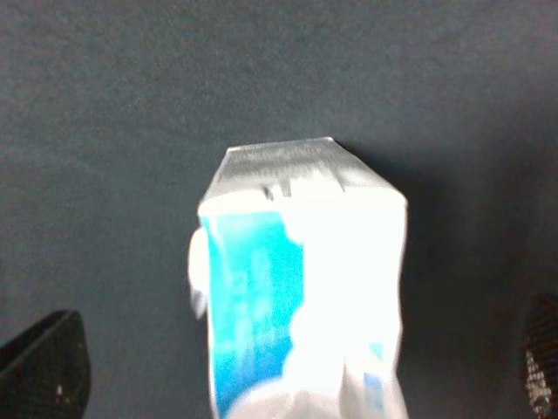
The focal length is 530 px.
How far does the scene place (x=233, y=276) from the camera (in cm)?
10.4

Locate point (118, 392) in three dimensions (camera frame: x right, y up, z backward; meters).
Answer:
(-0.069, -0.075, -0.223)

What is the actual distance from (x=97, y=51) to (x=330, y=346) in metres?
0.144

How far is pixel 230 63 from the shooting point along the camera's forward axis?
7.90 inches

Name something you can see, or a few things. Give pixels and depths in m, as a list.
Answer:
- carton (300, 288): 0.107 m

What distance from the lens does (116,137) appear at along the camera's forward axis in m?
0.202

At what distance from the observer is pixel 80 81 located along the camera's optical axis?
197mm

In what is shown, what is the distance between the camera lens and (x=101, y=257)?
0.211 metres

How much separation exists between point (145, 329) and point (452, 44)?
0.548ft

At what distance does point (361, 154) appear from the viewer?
0.212 metres

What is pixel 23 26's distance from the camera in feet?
0.629

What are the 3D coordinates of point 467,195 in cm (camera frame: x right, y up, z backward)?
(7.6, 0.7, -21.9)

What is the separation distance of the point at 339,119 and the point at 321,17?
0.125ft

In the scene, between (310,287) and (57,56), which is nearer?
(310,287)

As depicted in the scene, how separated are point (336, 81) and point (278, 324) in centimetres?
12.4

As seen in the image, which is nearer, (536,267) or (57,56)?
(57,56)

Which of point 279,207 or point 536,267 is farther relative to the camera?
point 536,267

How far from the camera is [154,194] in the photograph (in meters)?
0.208
